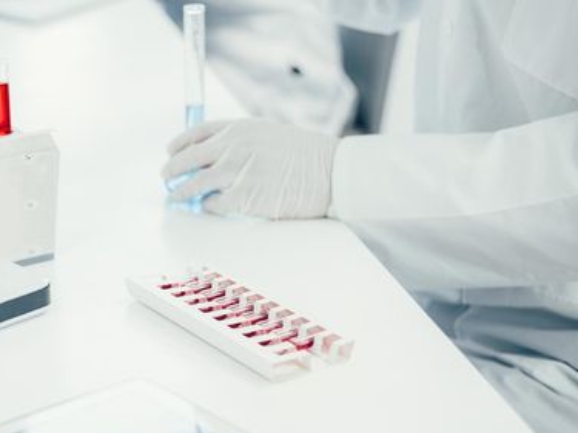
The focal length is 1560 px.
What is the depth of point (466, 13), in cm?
145.2
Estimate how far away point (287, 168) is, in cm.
130.5
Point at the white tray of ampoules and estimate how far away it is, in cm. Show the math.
Pixel: (242, 322)
Endpoints: (130, 278), (342, 361)
Span in the image = sqrt((342 - 130)^2 + (361 - 278)^2) = 228 px
True span: about 15.9 cm
Depth = focal length * true span / span in the image = 1560 * 15.9 / 228 = 108.8 cm
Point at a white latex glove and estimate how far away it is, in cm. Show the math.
Pixel: (255, 168)
Endpoints: (168, 161), (330, 176)
Span in the image = sqrt((330 - 168)^2 + (176 - 161)^2) = 163 px
True span: about 13.6 cm
Depth = focal length * true span / span in the image = 1560 * 13.6 / 163 = 130.2 cm
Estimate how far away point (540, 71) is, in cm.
132.5
